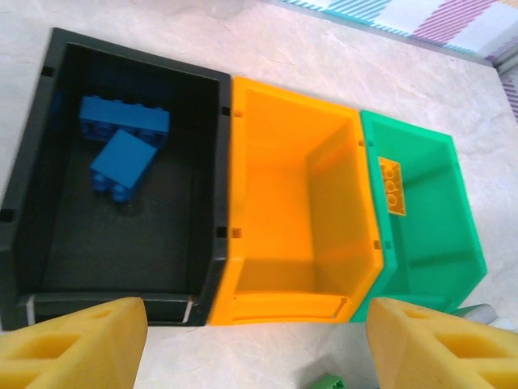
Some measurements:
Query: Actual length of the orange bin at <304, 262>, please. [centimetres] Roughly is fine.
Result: 18 centimetres
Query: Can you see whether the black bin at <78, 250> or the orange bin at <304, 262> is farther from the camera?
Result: the orange bin
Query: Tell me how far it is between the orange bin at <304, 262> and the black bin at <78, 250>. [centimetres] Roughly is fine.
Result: 19 centimetres
